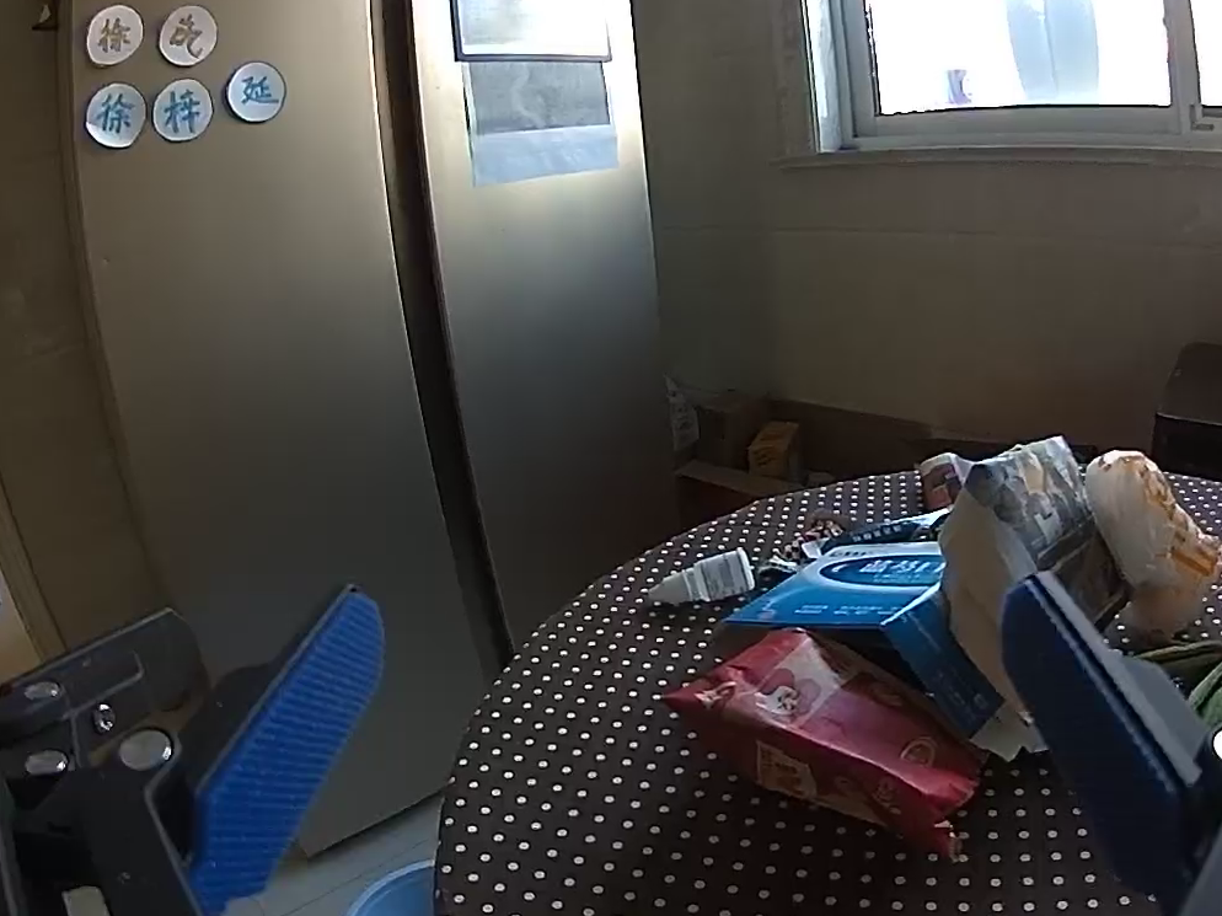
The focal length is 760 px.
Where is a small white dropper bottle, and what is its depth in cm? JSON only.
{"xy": [707, 573], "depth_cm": 41.3}
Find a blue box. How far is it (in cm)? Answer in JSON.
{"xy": [867, 610], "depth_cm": 30.5}
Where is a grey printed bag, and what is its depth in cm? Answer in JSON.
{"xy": [1020, 536], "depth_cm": 28.1}
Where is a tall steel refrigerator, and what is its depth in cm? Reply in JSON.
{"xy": [363, 290], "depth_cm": 90.6}
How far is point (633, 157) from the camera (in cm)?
122.6
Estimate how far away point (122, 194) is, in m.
0.65
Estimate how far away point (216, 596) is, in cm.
79.5
